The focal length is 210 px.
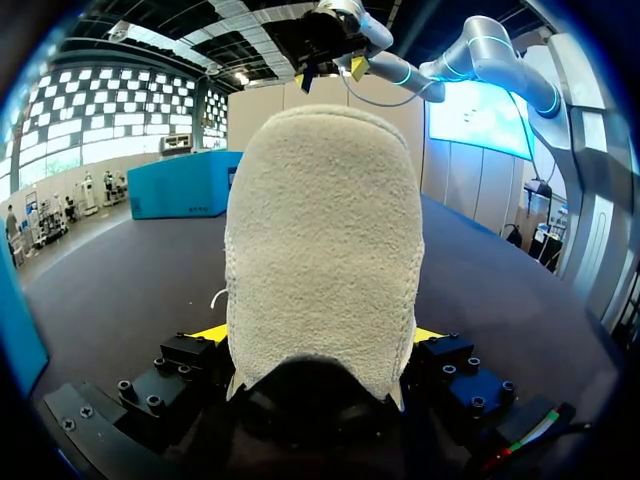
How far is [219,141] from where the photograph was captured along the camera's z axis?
5.066 metres

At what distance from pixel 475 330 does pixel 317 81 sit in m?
2.595

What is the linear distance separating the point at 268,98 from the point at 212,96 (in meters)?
4.467

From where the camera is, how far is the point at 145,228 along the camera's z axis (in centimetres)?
34.7

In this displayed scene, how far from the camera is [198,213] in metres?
0.404

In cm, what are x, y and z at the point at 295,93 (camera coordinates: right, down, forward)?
(-26.3, -175.9, 198.9)

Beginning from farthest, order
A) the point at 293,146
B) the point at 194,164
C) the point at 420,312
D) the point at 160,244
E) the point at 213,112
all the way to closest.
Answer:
the point at 213,112 > the point at 194,164 > the point at 160,244 > the point at 420,312 > the point at 293,146

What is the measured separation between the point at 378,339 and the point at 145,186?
0.575 meters

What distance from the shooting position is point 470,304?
16.0 cm

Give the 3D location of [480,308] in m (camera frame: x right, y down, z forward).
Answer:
(0.155, 0.061, 0.152)

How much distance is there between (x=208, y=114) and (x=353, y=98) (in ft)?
16.730

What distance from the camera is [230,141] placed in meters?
2.364

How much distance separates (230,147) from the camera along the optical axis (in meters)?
2.399

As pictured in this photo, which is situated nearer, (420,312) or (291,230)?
(291,230)

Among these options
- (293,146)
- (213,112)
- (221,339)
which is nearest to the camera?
(293,146)

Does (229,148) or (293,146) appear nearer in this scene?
(293,146)

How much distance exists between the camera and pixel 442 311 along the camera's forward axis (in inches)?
6.14

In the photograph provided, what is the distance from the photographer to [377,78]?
65.80 inches

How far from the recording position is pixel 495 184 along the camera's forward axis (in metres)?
1.759

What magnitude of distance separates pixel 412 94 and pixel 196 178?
2269mm

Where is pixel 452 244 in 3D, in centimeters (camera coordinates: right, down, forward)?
(22.2, -0.1, 29.9)

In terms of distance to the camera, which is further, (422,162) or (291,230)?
(422,162)

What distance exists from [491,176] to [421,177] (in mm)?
951
